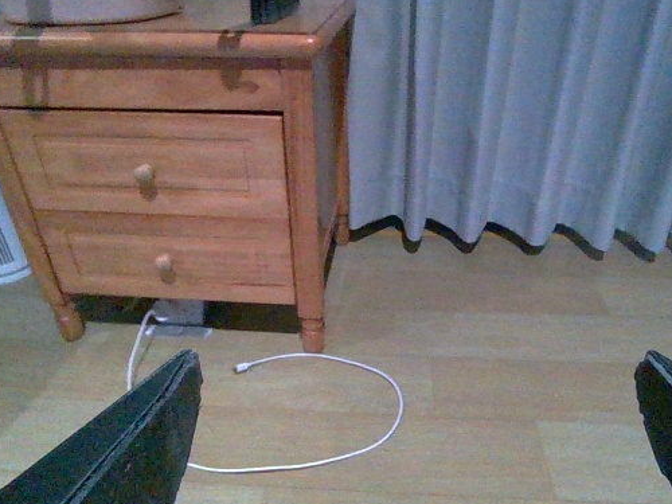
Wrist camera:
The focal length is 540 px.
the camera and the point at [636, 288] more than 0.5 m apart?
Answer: yes
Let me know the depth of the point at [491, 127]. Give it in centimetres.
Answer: The camera is 92.5 cm from the point at [491, 127].
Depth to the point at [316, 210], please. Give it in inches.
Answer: Maybe 28.3 in.
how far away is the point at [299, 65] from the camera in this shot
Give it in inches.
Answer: It's about 24.3 in away.
